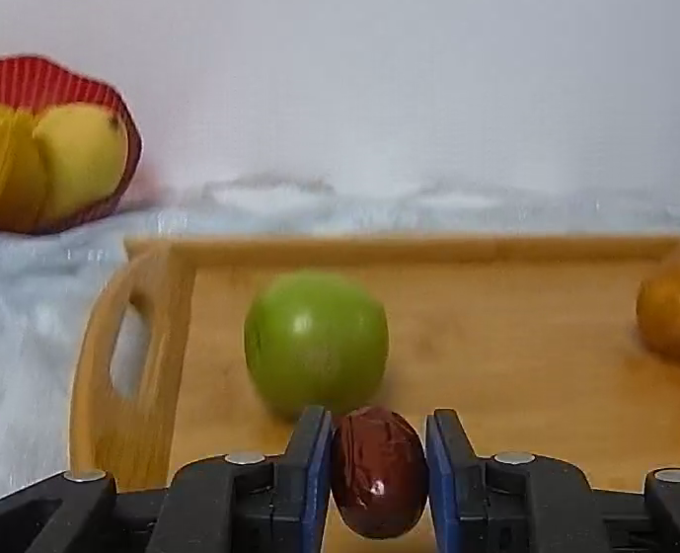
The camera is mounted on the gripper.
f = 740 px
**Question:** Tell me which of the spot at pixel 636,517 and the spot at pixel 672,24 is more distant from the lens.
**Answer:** the spot at pixel 672,24

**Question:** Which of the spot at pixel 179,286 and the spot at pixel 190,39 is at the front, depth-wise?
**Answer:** the spot at pixel 179,286

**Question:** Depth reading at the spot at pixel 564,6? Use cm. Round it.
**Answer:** around 70 cm

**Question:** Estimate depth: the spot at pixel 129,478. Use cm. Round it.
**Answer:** around 25 cm

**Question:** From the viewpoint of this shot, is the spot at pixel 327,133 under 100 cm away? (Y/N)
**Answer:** Y

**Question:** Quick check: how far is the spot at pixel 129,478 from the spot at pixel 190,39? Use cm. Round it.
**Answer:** around 52 cm

